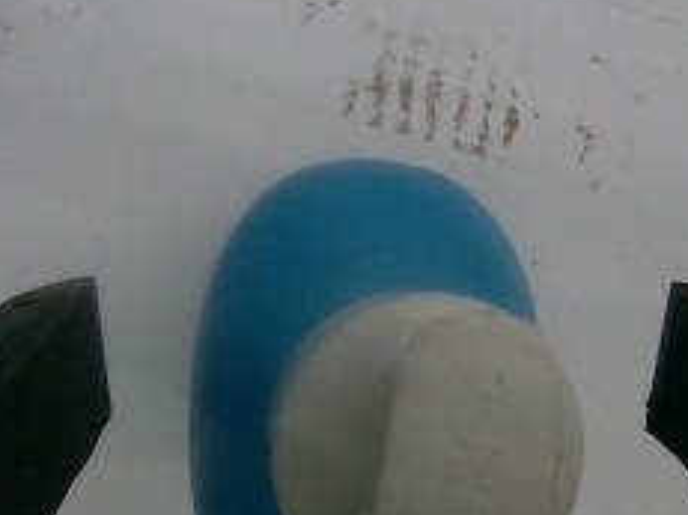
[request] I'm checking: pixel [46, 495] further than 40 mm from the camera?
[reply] yep
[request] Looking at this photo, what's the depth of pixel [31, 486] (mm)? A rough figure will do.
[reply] 73 mm
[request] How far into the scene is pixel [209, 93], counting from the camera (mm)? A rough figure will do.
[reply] 245 mm
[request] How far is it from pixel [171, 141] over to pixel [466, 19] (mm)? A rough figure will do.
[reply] 127 mm
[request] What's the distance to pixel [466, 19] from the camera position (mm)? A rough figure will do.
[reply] 263 mm
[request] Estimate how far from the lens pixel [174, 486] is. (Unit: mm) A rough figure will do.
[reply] 243 mm
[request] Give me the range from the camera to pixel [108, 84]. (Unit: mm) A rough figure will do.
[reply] 238 mm
